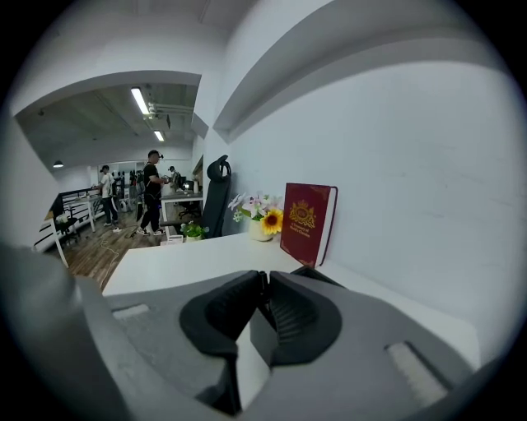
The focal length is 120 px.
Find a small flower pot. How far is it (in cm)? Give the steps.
Position in the image: (257, 234)
Opposite edges: (249, 223), (265, 241)
Size in the image = √((265 − 249)² + (241 − 223)²) = 24 px
Physical size ≈ 8.6 cm
Depth = focal length × physical size ÷ size in the image = 120 × 8.6 ÷ 24 = 43.0 cm
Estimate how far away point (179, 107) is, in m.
2.092
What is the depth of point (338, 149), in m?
0.304
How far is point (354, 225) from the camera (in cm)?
28.7
